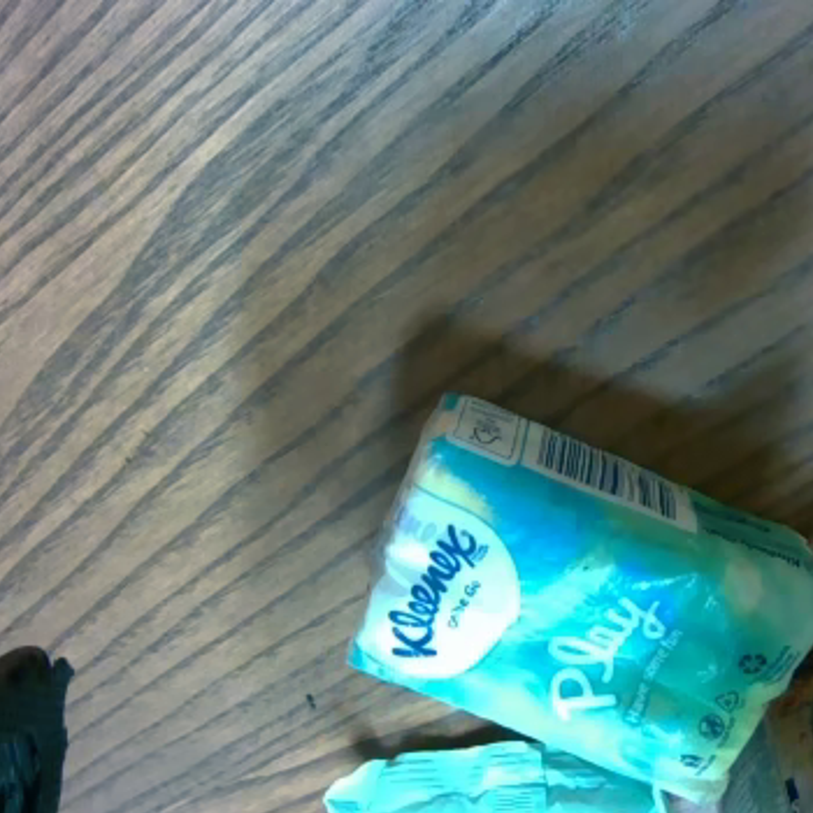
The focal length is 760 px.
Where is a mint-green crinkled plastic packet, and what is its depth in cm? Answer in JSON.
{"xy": [595, 607], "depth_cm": 12.0}
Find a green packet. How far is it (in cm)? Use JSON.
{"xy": [514, 788], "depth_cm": 18.1}
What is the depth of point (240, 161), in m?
0.136
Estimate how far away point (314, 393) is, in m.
0.152
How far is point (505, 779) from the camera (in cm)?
18.1
